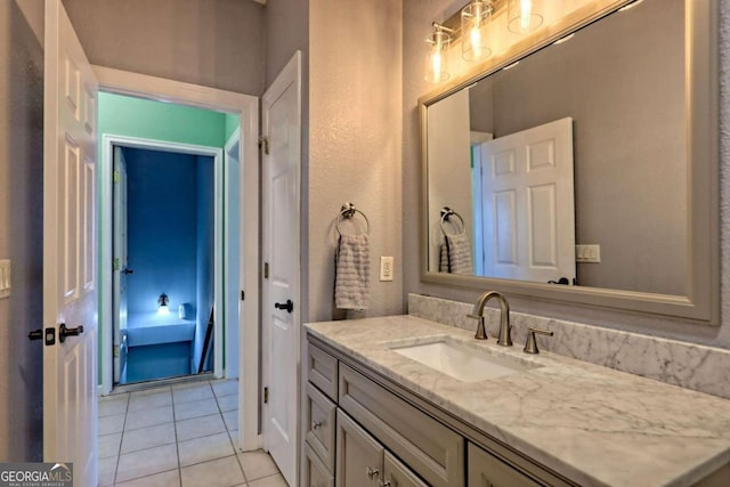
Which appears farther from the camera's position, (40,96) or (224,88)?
(224,88)

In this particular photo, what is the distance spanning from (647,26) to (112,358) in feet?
12.2

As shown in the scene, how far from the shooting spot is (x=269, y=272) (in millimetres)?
2203

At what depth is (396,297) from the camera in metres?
1.91

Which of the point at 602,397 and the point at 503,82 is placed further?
the point at 503,82

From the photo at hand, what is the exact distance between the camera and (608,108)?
1.09 meters

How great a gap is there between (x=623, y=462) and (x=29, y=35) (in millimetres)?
2257

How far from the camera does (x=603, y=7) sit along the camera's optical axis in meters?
1.08

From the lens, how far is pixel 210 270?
171 inches

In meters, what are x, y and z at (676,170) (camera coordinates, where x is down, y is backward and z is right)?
(-0.18, -0.93, 0.79)

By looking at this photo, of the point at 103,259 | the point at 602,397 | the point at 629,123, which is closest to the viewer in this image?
the point at 602,397

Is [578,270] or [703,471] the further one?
[578,270]

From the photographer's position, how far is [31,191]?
148 cm

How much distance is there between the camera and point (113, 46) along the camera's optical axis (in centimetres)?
199

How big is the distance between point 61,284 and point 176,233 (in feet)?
14.5

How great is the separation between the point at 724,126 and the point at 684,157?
10 cm

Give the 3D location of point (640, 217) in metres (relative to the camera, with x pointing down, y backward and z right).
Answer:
(-0.07, -1.02, 0.76)

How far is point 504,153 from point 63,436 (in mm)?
1934

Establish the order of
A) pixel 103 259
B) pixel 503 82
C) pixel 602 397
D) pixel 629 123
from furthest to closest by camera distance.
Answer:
pixel 103 259
pixel 503 82
pixel 629 123
pixel 602 397

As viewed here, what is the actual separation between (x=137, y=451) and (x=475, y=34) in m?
2.79

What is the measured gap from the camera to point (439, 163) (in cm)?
173

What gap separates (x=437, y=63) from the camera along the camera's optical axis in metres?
1.64

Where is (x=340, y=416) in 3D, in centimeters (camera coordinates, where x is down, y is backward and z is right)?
(60, -129, -9)
